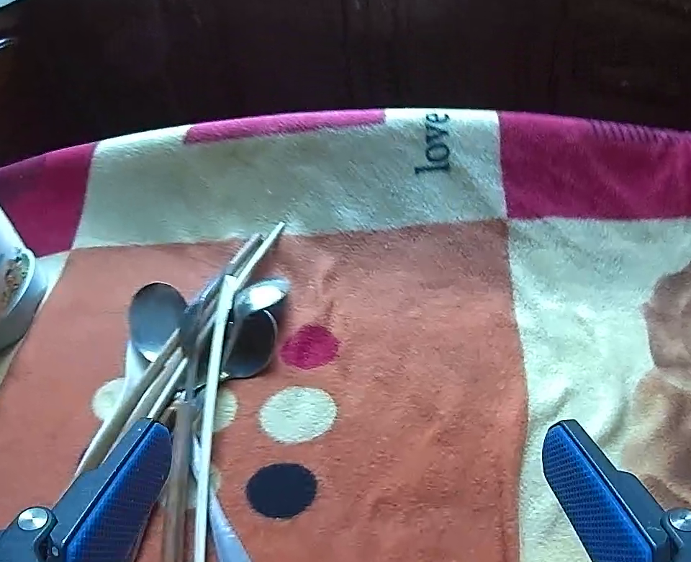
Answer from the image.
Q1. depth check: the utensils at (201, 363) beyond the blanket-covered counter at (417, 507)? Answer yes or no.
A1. yes

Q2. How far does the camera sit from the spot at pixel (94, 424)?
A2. 21.9 cm

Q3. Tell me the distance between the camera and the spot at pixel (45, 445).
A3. 20.9 cm

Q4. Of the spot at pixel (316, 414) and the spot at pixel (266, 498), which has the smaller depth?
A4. the spot at pixel (266, 498)

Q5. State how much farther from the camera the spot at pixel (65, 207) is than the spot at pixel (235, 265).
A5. 6.3 cm

